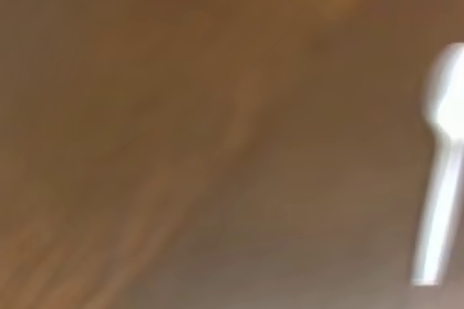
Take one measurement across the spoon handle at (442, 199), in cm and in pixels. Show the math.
Physical size ≈ 10.2 cm
Edges: (427, 285), (454, 141)
Size in the image = √((454 − 427)² + (285 − 141)²) = 147 px
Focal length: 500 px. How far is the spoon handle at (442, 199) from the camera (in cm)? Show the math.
Depth = focal length × physical size ÷ size in the image = 500 × 10.2 ÷ 147 = 34.7 cm
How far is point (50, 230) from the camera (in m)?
0.39
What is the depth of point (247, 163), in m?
0.36
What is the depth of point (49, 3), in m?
0.38
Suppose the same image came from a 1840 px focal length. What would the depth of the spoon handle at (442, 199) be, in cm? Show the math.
Depth = focal length × physical size ÷ size in the image = 1840 × 10.2 ÷ 147 = 127.7 cm
